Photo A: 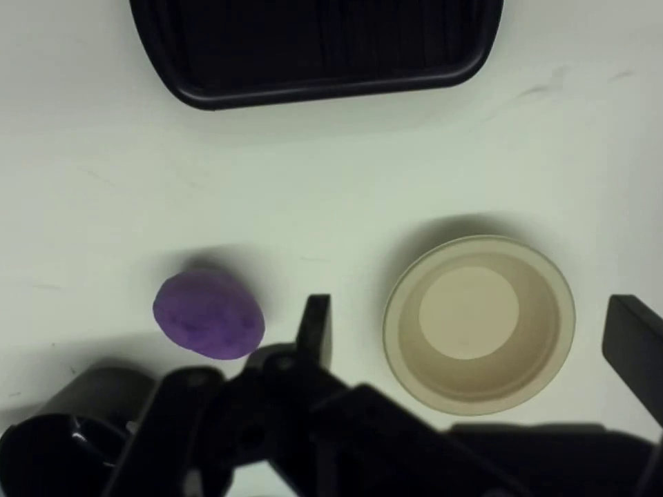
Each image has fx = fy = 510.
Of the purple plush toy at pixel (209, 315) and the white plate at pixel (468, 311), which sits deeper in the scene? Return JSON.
{"estimate": "white plate"}
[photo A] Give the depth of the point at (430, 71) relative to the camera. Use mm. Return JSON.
{"estimate_mm": 366}
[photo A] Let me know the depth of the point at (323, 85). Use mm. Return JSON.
{"estimate_mm": 373}
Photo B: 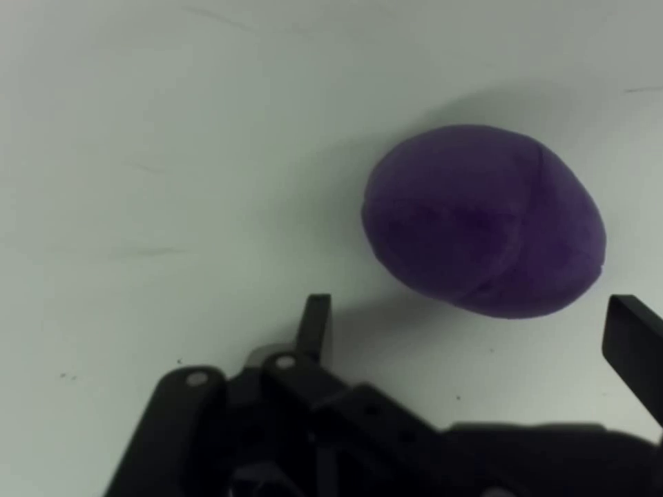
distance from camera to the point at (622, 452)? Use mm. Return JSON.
{"estimate_mm": 86}
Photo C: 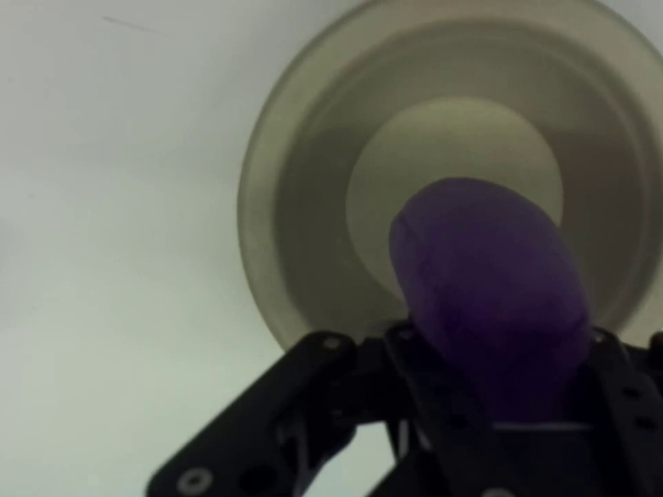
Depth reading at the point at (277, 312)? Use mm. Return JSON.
{"estimate_mm": 186}
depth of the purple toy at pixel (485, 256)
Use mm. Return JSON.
{"estimate_mm": 127}
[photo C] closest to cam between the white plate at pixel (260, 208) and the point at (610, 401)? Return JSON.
{"estimate": "point at (610, 401)"}
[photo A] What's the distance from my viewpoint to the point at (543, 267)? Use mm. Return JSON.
{"estimate_mm": 392}
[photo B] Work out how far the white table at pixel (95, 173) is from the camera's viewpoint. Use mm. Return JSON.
{"estimate_mm": 237}
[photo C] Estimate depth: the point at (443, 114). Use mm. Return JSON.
{"estimate_mm": 194}
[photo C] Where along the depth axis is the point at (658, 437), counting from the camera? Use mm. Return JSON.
{"estimate_mm": 81}
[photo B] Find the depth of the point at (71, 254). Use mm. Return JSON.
{"estimate_mm": 245}
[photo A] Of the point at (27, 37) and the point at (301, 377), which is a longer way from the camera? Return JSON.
{"estimate": "point at (27, 37)"}
